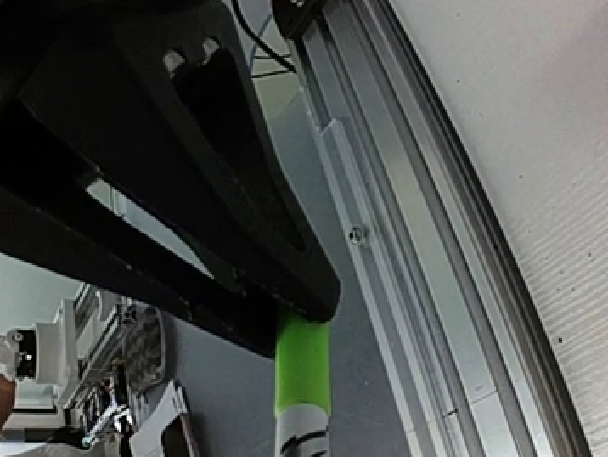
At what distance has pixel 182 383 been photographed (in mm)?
582

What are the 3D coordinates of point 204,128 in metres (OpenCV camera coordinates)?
(-0.023, -0.023, 0.133)

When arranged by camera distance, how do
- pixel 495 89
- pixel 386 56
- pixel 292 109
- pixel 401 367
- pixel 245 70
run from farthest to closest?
pixel 292 109
pixel 386 56
pixel 401 367
pixel 495 89
pixel 245 70

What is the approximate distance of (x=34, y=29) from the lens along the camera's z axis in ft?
0.272

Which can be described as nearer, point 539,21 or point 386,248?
point 539,21

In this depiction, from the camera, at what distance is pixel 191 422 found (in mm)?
554

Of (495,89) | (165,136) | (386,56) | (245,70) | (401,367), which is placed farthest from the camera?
(386,56)

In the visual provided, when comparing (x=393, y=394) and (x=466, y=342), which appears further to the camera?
(x=393, y=394)

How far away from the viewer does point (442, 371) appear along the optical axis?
0.971 ft

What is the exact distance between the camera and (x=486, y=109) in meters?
0.298

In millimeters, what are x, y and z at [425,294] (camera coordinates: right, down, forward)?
(66, 36, 313)

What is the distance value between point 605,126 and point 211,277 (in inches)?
7.80

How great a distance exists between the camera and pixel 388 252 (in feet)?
1.112

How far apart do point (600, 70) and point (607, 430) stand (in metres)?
0.162

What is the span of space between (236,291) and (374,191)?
23.6cm

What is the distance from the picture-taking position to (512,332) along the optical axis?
265mm

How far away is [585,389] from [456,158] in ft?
0.464

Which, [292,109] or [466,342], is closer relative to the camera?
[466,342]

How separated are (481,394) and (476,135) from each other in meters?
0.136

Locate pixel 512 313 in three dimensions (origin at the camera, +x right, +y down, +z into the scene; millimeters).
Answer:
(100, 41, 269)

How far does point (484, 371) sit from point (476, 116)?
0.135m

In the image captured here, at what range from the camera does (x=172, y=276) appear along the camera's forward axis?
0.388ft

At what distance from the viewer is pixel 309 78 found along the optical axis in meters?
0.426
